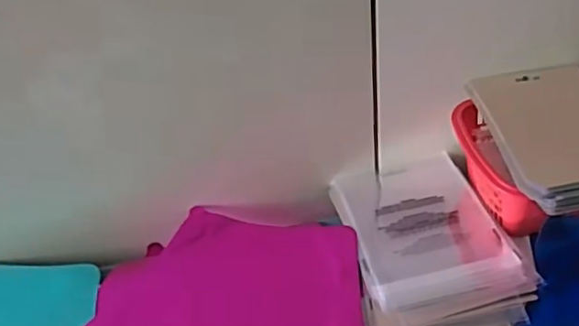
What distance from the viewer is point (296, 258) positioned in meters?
0.556

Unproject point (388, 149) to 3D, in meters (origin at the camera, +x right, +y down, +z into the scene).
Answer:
(0.116, -0.013, 0.696)

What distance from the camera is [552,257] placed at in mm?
516

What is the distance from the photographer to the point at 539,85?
0.576 metres

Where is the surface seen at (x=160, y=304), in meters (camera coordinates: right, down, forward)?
(-0.107, 0.124, 0.539)

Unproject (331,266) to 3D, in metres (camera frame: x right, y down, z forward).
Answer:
(0.039, 0.094, 0.540)

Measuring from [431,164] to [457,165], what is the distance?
0.097 ft

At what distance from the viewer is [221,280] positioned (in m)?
0.550

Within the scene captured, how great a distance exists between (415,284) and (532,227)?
131 mm

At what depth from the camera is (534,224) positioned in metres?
0.536

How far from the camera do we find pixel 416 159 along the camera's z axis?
2.188ft

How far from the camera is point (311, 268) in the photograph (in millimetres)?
544

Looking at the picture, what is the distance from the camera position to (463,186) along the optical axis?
1.975 ft

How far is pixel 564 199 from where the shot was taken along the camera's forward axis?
448mm

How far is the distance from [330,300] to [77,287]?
22.8 centimetres
